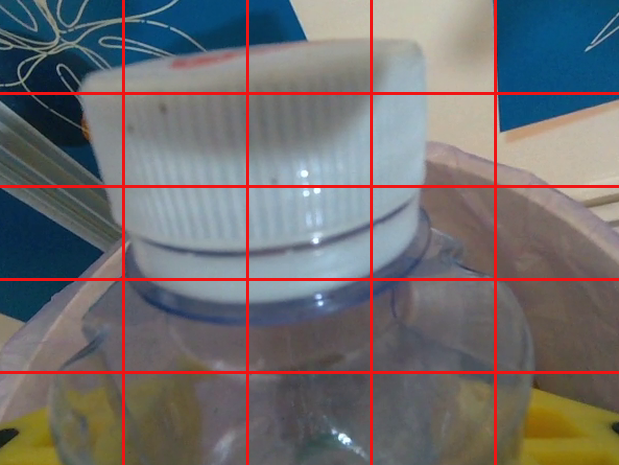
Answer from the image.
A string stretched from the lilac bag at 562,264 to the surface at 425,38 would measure 21.3cm.
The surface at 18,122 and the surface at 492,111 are 40.1cm apart.
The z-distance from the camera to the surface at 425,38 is 28.9cm.
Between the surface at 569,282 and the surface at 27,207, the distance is 41.8cm.
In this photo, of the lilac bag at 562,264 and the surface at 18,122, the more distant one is the surface at 18,122.
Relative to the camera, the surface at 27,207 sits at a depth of 37.0cm.
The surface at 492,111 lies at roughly 34.3cm from the camera.
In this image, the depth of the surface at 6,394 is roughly 18.0cm.
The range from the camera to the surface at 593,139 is 36.9cm.
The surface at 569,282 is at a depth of 13.7cm.
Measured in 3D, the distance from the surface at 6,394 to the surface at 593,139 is 46.2cm.
